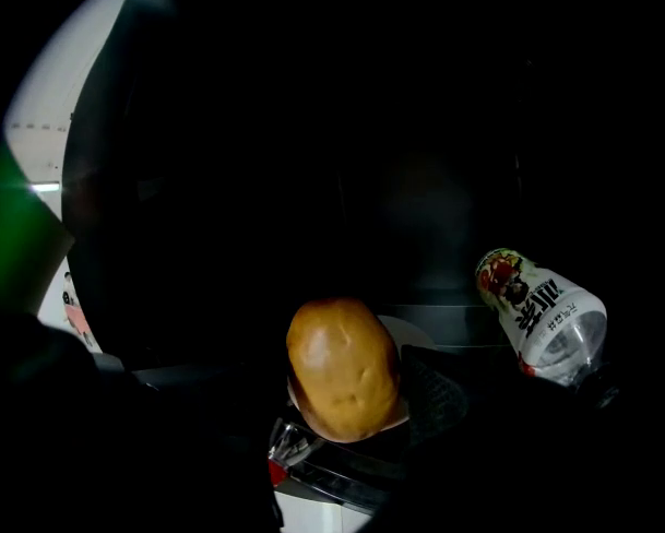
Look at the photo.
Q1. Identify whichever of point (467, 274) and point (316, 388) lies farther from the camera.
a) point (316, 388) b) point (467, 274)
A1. b)

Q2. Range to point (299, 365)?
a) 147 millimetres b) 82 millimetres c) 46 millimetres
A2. b)

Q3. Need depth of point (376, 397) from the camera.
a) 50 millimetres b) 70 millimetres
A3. b)

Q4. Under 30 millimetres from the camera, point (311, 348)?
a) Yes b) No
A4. b)

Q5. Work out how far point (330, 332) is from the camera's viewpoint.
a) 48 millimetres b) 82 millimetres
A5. b)

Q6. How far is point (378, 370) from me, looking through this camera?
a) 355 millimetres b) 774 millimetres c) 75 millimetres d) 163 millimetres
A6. c)

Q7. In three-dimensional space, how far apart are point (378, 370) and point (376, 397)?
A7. 14 millimetres.

